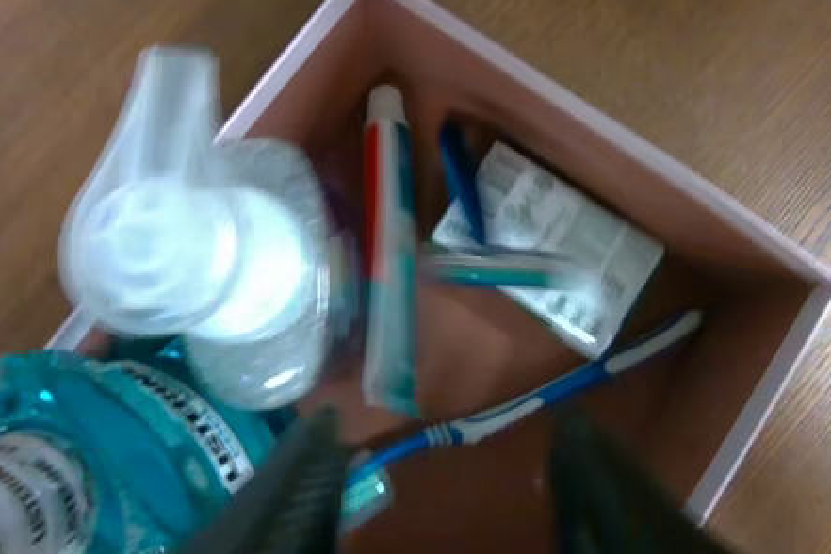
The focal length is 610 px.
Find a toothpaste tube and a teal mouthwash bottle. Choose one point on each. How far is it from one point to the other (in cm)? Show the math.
Toothpaste tube: at (389, 381), depth ≈ 23.4 cm
Teal mouthwash bottle: at (97, 460), depth ≈ 14.0 cm
Gap across the image ≈ 5.8 cm
Depth gap = 23.4 − 14.0 = 9.4 cm
Total distance = √(gap across the image² + depth gap²) = √(5.8² + 9.4²) = 11.0 cm
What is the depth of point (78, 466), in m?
0.13
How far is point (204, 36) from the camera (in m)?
0.30
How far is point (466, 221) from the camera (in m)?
0.26
